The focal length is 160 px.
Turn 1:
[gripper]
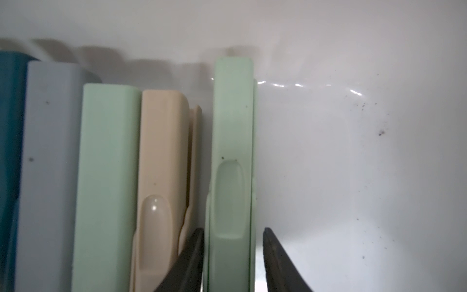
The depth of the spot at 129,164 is 7.7 centimetres.
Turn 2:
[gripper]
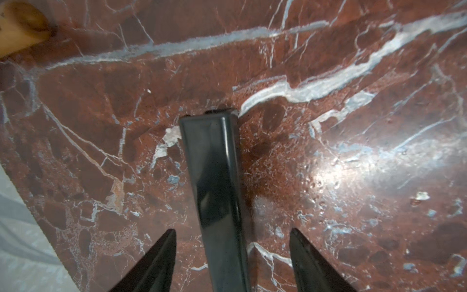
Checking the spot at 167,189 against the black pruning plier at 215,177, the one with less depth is the black pruning plier at 215,177.
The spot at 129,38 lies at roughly 11.3 centimetres from the camera.
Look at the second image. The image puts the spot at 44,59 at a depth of 13.3 centimetres.
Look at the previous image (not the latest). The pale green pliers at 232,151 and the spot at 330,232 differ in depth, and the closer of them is the pale green pliers at 232,151.
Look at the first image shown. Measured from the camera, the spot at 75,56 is 9.1 centimetres away.
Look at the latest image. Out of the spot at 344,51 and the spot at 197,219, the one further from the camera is the spot at 197,219.
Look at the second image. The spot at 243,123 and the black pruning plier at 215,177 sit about 4.2 centimetres from each other.
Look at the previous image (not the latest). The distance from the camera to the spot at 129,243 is 7.6 centimetres.
